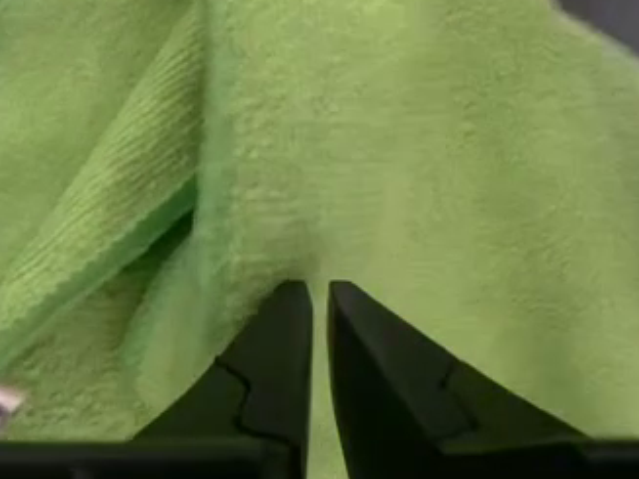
> Compute the depth of point x=485, y=259 in camera coordinates.
16.2cm.
> Compute the depth of point x=45, y=10 in camera coordinates.
11.6cm.
> Compute the depth of point x=372, y=315 in camera coordinates.
9.1cm.
> Compute the depth of point x=245, y=63 in camera coordinates.
11.2cm.
> Compute the depth of point x=133, y=391 in camera coordinates.
11.9cm.
> Compute the depth of point x=180, y=10 in camera coordinates.
12.5cm.
> Given 6.2cm, is point x=321, y=245 nearer the camera than that?
No.
